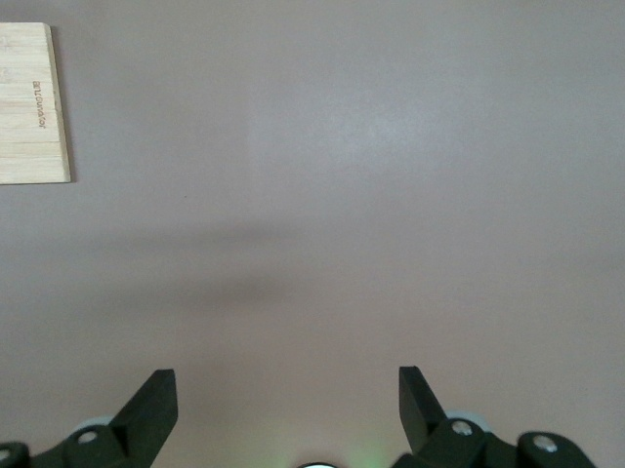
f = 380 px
Q1. what is distance between the spot at (401, 135) and the spot at (381, 388)
(A) 45.4 cm
(B) 74.0 cm
A1. (A)

Q2. What's the depth of the spot at (90, 226) in this frame?
(A) 63.4 cm
(B) 301.8 cm
(C) 658.2 cm
(D) 138.3 cm
A2. (A)

Q3. Quick one: depth of the spot at (381, 388)?
(A) 44.8 cm
(B) 107.2 cm
(C) 69.3 cm
(D) 165.8 cm
A3. (C)

